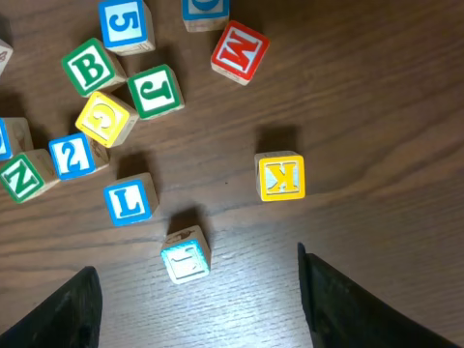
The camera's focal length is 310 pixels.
Considering only the image's vertical axis, the way the cube at 154,86 lies from the yellow block at 281,169 is up.
From the camera's view, relative to the yellow block at 281,169, the cube at 154,86 is on the left.
